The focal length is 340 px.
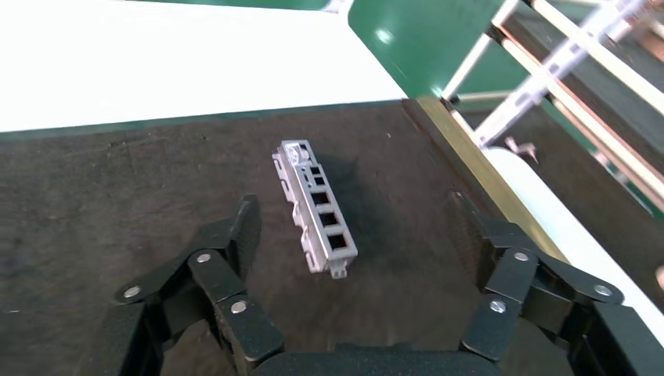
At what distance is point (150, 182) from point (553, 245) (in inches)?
16.49

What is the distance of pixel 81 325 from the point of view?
0.212 m

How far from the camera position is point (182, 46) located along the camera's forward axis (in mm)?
490

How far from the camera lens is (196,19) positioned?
0.549 metres

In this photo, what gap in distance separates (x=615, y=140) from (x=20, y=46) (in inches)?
42.10

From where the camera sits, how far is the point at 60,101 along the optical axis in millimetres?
340

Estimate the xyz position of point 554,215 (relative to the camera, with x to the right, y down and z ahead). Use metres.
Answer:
(0.319, 0.034, 0.486)

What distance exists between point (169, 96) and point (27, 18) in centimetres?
16.8

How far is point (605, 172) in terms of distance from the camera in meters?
1.396

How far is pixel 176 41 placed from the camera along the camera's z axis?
0.490 metres

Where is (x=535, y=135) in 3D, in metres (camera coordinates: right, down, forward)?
(0.804, -0.224, 1.344)

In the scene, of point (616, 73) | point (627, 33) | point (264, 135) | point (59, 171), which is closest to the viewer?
point (59, 171)

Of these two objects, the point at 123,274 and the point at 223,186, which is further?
the point at 223,186

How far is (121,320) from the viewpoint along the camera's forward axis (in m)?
0.085

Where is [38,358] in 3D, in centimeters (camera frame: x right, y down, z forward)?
(-17.2, 9.7, 19.8)

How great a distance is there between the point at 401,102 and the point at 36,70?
0.410m

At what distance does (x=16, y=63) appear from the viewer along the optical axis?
1.116 ft

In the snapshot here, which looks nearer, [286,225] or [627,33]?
[286,225]

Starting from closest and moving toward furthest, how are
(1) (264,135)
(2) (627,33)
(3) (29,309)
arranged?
1. (3) (29,309)
2. (1) (264,135)
3. (2) (627,33)

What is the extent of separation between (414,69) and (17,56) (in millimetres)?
1568

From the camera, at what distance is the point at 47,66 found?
0.356 meters

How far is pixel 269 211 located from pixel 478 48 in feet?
3.459
